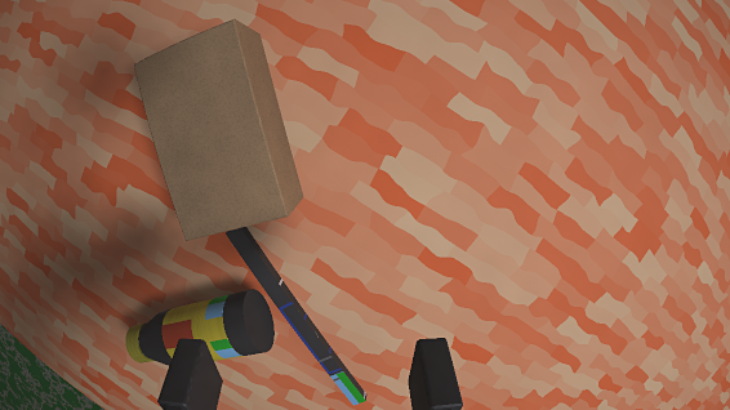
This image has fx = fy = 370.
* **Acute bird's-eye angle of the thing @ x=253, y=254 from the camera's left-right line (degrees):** 60
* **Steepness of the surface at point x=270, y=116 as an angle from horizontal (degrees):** 90
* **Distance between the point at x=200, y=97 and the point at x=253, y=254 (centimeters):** 10
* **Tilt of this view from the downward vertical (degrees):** 15
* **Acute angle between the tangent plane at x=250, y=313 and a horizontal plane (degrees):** 90
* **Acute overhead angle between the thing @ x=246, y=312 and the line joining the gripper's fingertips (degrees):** 17
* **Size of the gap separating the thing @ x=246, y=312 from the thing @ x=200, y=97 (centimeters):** 5
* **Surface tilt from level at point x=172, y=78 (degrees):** 0
